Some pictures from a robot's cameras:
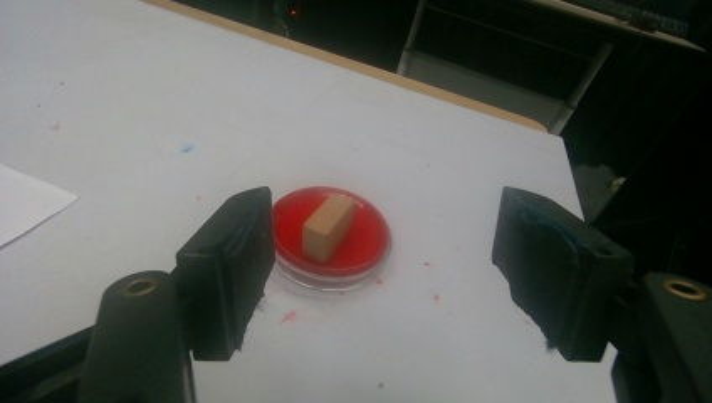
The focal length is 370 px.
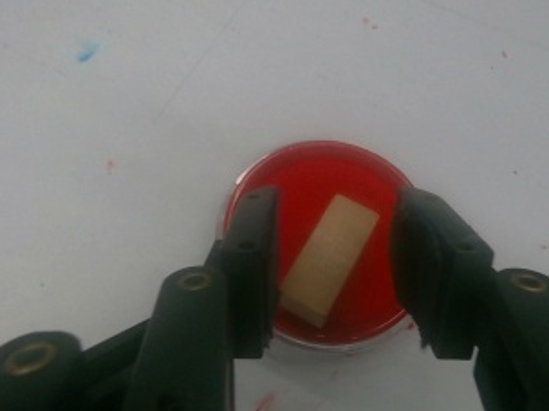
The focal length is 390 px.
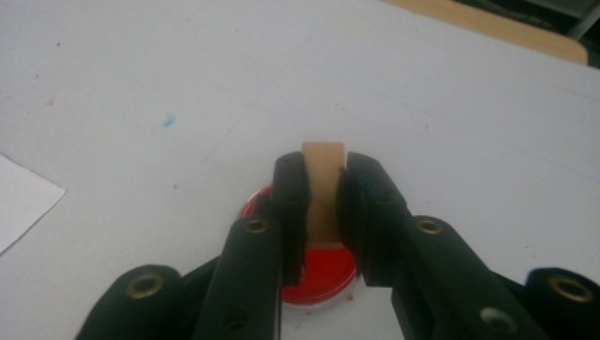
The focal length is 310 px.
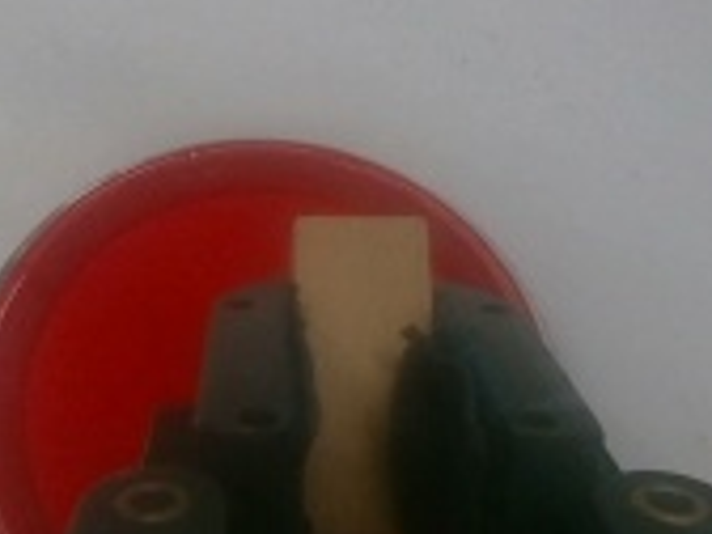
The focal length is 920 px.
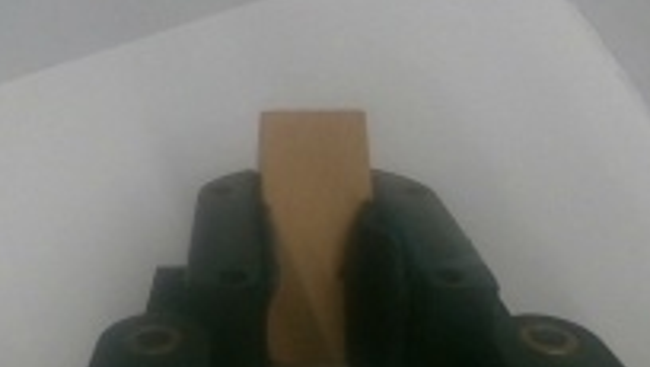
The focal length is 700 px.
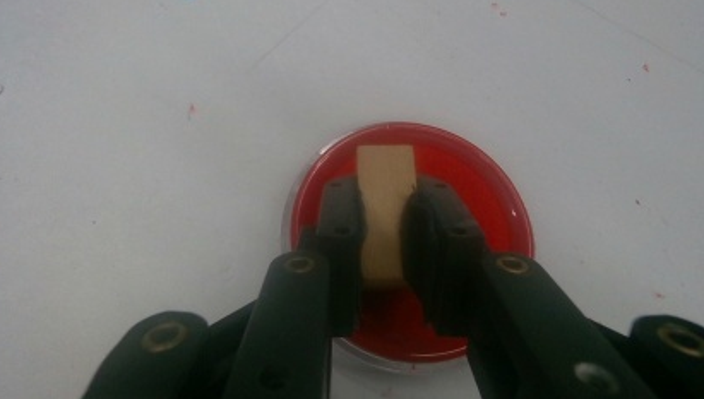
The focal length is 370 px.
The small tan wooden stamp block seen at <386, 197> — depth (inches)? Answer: 3.7 in
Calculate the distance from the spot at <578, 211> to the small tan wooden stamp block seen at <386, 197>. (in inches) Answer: 3.5 in
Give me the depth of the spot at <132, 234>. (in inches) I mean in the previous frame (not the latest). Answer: 4.3 in
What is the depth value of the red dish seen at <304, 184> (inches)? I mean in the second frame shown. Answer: 5.8 in
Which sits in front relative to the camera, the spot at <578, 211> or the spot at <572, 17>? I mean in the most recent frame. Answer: the spot at <578, 211>
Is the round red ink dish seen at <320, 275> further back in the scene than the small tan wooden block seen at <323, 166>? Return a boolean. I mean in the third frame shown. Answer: true
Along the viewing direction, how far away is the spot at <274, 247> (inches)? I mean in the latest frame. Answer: 4.8 in
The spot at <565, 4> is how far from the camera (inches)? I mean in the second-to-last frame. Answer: 5.6 in
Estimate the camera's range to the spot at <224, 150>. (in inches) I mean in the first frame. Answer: 11.4 in
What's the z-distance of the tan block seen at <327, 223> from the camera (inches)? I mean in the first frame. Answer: 7.7 in
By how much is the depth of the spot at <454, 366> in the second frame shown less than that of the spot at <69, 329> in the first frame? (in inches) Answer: 1.1 in
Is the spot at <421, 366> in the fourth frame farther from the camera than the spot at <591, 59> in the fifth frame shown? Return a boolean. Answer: false
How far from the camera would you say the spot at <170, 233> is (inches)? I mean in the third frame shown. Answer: 7.4 in
